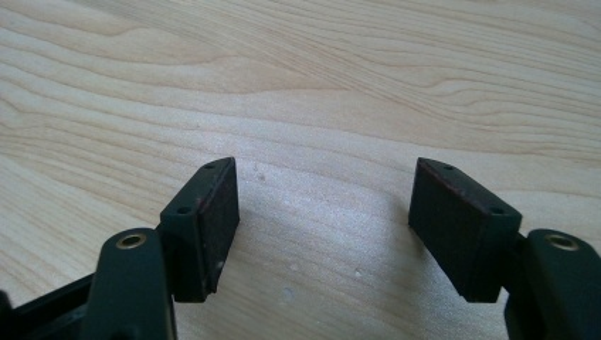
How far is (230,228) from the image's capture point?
0.292 ft

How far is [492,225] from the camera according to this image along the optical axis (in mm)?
64

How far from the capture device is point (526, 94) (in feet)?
0.46

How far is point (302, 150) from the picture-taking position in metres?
0.12

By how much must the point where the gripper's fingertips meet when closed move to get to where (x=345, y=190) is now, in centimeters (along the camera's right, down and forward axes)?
(0.8, 0.1, 0.2)

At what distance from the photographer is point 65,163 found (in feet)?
0.39

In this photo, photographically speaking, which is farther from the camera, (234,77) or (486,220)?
(234,77)

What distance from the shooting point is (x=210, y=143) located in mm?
125

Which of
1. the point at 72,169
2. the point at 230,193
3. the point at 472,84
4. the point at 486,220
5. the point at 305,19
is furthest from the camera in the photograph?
the point at 305,19

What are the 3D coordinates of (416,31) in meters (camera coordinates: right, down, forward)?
(0.060, -0.071, 0.158)

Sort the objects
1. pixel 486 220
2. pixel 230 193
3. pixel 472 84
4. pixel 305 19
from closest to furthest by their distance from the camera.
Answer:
pixel 486 220
pixel 230 193
pixel 472 84
pixel 305 19

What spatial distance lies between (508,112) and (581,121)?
3.1 cm

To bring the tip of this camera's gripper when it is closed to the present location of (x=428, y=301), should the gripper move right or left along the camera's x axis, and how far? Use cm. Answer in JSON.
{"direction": "right", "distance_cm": 3.2}

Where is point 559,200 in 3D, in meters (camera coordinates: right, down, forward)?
(0.097, 0.012, 0.115)

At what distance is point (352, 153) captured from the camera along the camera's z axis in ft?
0.40

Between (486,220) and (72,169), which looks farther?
(72,169)

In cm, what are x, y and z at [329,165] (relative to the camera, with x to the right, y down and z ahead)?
(1.1, -0.2, 12.0)

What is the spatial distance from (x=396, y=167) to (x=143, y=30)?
0.14 m

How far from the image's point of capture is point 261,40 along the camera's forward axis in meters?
0.15

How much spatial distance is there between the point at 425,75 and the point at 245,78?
0.08 meters

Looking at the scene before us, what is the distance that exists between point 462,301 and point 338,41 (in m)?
0.12

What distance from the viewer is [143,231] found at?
0.07 metres

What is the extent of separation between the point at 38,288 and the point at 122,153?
0.171 feet

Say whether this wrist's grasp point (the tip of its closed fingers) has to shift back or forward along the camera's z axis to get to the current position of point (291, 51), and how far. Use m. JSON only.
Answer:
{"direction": "forward", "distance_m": 0.038}

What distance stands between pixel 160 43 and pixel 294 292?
134 mm

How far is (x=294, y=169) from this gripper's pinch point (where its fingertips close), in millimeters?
15

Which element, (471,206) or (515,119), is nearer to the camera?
(471,206)
